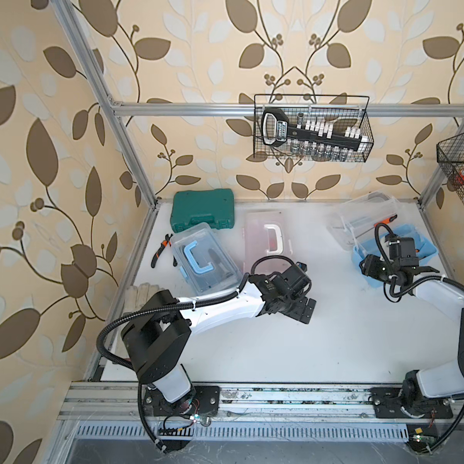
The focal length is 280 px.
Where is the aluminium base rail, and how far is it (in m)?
(106, 412), 0.733 m
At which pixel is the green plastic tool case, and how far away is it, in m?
(214, 207), 1.177 m
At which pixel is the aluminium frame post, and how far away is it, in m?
(97, 77), 0.852 m
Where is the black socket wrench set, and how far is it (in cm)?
(309, 139), 86.1 cm
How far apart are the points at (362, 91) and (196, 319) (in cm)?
83.8
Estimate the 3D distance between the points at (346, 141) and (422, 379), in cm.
63.9
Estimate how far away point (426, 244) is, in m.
1.021
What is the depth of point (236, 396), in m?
0.767
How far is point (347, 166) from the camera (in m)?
1.120
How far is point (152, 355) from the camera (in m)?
0.441
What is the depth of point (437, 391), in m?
0.597
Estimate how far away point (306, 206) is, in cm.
122.4
